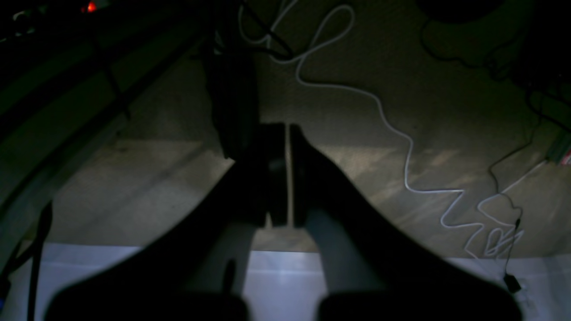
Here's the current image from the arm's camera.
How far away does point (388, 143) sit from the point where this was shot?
0.651 meters.
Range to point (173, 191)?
0.764 meters.
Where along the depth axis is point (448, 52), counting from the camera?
0.514 meters.
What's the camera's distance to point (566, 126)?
0.629 meters.
